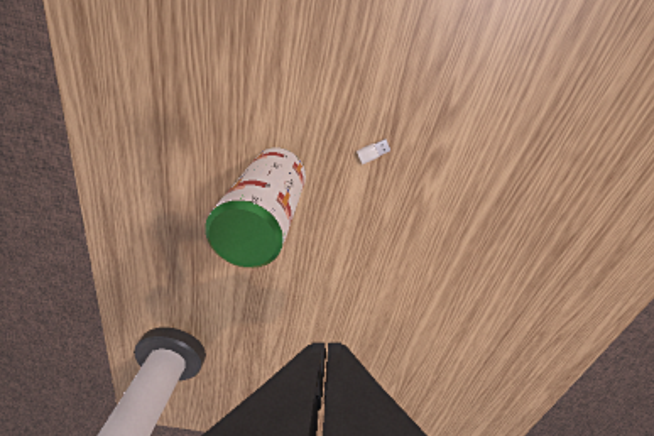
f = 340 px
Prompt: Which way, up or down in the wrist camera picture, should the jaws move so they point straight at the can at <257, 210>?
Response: up

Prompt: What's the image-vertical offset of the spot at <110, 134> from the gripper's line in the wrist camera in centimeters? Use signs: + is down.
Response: -3.1

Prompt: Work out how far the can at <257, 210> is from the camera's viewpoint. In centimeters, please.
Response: 21.9

